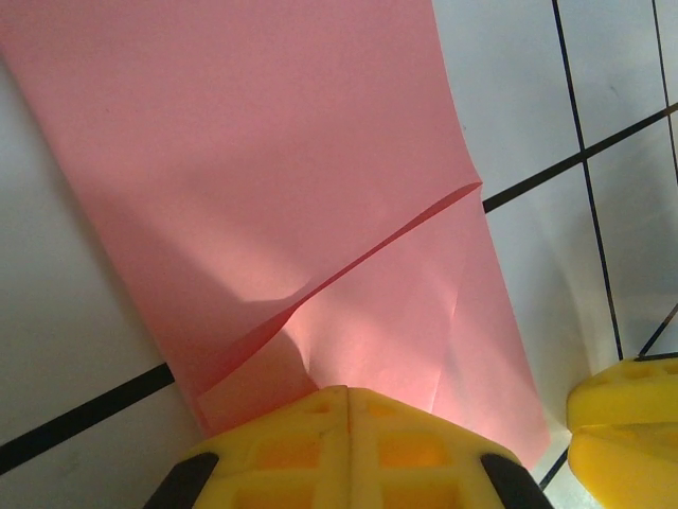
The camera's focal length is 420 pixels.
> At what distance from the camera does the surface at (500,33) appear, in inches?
~5.2 inches.
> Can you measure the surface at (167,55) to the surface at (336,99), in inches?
~1.4 inches.
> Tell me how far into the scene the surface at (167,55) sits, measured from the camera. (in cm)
~7.4 centimeters.
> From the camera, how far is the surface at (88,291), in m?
~0.067 meters.
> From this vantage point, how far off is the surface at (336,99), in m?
~0.095 meters.
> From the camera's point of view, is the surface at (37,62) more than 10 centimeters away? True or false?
False.
